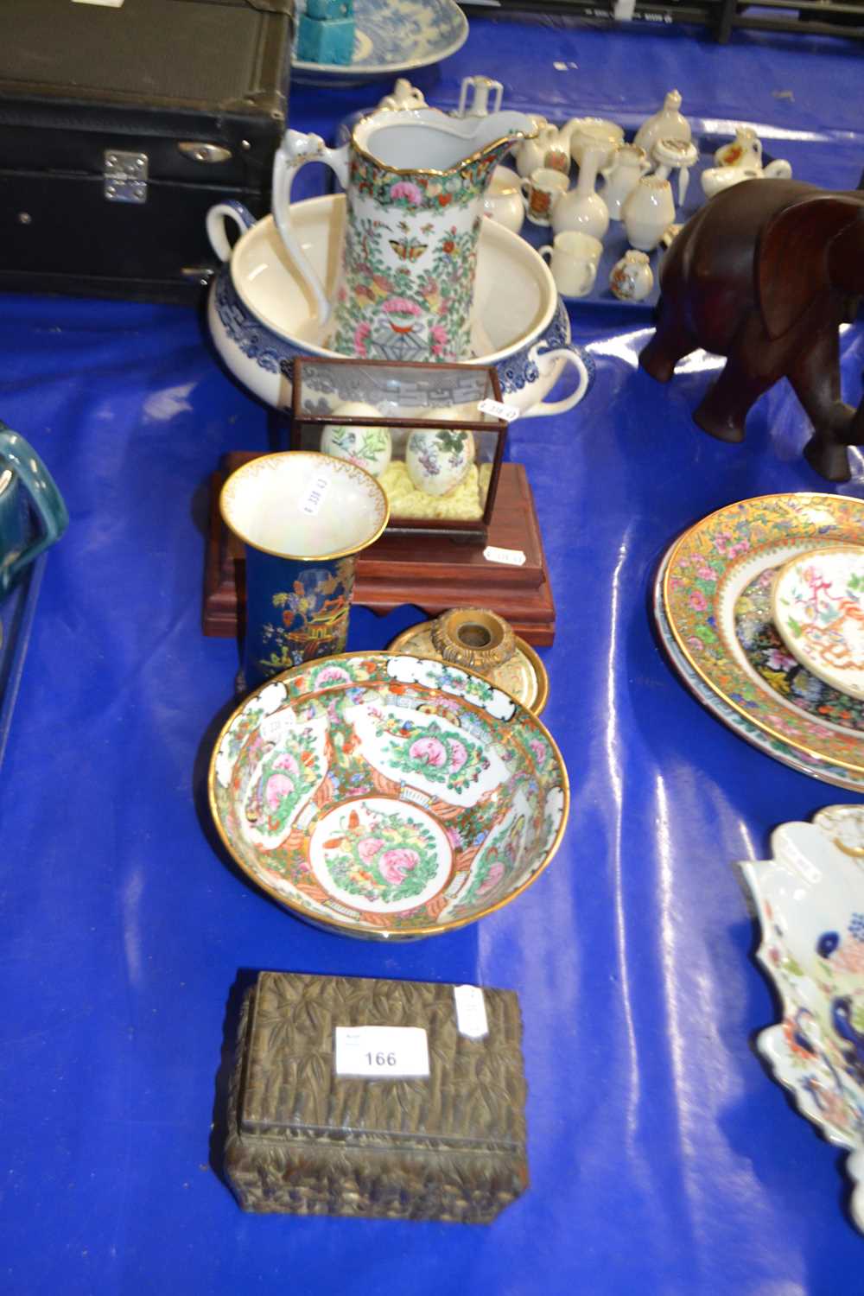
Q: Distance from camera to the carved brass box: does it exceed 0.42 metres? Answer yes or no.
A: yes
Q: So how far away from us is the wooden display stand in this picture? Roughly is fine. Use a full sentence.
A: The z-distance from the camera to the wooden display stand is 1.22 metres.
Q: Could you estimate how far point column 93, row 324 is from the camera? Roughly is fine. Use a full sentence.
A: Along the camera's viewing axis, point column 93, row 324 is 1.51 metres out.
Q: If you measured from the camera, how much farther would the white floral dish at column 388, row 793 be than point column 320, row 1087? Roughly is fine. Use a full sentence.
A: The range offset of the white floral dish at column 388, row 793 beyond point column 320, row 1087 is 0.19 metres.
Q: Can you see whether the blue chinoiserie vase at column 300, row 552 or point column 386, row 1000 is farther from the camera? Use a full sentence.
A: Checking the blue chinoiserie vase at column 300, row 552 against point column 386, row 1000, the farther from the camera turns out to be the blue chinoiserie vase at column 300, row 552.
